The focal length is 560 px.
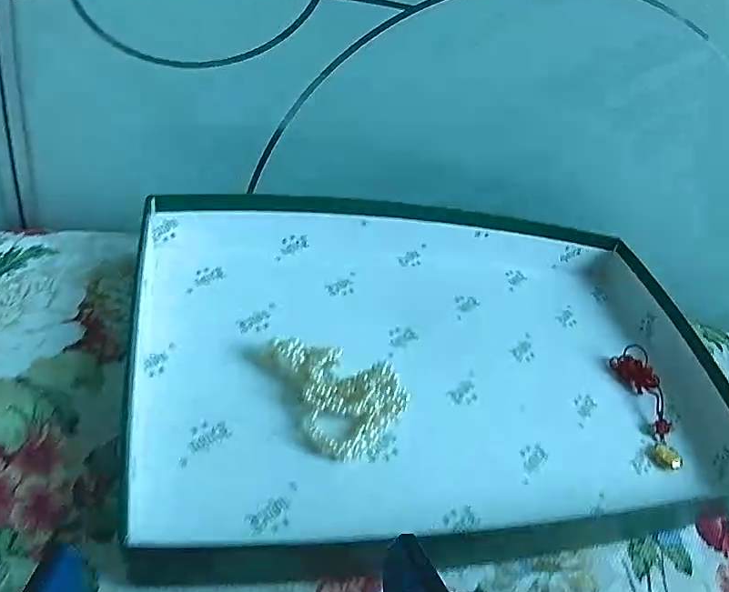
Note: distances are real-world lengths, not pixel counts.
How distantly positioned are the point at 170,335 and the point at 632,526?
0.761 feet

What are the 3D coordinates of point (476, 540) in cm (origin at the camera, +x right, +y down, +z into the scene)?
(4.2, 8.1, 17.8)

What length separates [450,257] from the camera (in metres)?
0.361

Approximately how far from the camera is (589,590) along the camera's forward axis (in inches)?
7.94

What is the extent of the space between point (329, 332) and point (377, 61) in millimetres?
167

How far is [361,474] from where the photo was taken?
22.0cm

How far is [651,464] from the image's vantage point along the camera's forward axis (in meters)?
0.268

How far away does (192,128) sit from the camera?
1.075 ft

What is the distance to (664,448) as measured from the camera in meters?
0.274

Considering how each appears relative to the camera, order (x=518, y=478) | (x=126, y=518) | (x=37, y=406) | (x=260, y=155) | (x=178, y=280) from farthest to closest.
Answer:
(x=260, y=155), (x=178, y=280), (x=518, y=478), (x=37, y=406), (x=126, y=518)

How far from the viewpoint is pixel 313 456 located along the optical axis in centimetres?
22.1

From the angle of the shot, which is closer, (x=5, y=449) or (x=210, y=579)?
(x=210, y=579)

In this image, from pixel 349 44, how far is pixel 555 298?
0.672 ft

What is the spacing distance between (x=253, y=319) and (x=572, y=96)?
255 millimetres

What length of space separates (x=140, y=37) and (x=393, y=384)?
24.0 cm

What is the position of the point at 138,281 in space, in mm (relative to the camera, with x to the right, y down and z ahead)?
(-99, -9, 233)

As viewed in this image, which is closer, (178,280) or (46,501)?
(46,501)

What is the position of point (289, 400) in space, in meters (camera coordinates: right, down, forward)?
(-0.033, 0.046, 0.240)

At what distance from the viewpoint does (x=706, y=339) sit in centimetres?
39.9

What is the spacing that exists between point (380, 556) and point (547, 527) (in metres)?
0.064

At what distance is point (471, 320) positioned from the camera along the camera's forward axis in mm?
321

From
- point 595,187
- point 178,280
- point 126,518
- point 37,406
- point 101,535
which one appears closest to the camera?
point 126,518

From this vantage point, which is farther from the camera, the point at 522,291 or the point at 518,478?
the point at 522,291
